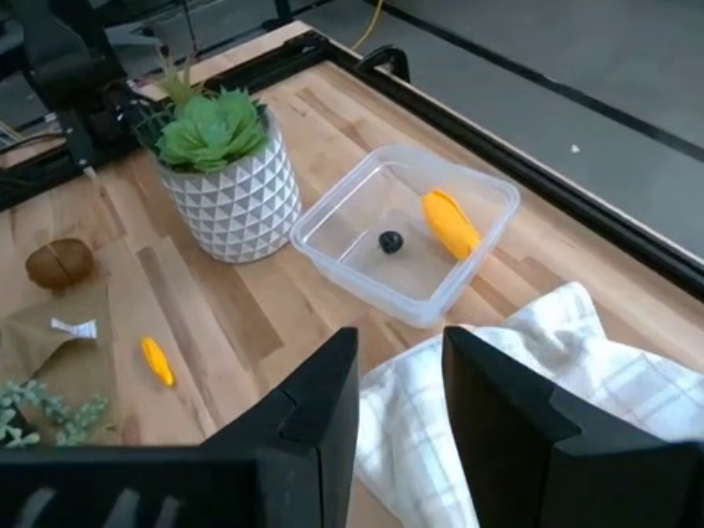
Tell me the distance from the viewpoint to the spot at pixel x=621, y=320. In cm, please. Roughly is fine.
41 centimetres.

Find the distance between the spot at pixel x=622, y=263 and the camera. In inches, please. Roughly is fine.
18 inches.

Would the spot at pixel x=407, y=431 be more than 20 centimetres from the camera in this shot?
Yes.

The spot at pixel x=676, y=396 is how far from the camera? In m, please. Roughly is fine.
0.33 metres.

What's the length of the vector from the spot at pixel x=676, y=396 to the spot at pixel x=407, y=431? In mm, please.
195 millimetres.

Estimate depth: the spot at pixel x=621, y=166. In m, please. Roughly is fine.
1.76 metres.

